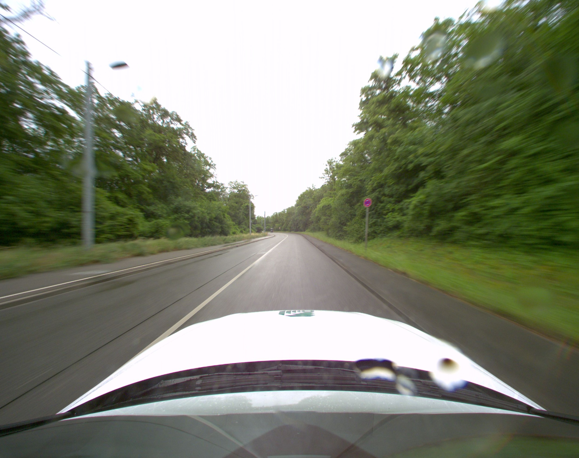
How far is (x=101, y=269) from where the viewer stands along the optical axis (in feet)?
26.3

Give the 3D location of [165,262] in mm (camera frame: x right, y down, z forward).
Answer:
(-5780, 1570, 9789)

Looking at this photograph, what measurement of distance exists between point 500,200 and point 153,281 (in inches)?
426

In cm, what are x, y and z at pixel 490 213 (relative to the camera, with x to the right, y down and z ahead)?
(672, -49, 738)

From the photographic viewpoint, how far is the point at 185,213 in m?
22.8

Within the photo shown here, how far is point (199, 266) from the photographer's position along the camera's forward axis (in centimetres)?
948

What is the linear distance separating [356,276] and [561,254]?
5.10 meters

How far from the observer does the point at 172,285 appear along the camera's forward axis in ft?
20.1

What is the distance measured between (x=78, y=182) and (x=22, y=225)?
236 inches

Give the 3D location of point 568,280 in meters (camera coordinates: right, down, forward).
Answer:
(5.85, 1.11, 4.62)

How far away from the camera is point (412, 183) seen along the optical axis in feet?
48.0

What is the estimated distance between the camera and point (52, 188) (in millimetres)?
12115

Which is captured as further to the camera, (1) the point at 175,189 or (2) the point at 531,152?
(1) the point at 175,189

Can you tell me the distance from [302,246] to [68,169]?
56.9 feet

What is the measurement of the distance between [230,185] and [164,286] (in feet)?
226

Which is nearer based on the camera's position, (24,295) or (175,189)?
(24,295)

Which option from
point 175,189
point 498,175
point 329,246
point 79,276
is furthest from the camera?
point 175,189

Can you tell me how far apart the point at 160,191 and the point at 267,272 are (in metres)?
21.5

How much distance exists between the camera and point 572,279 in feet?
14.9

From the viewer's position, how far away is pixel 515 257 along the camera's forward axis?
243 inches

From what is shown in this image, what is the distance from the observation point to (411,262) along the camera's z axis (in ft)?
21.2

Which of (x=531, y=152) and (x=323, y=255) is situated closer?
(x=531, y=152)

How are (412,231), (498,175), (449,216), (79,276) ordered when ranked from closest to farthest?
(79,276) < (498,175) < (449,216) < (412,231)
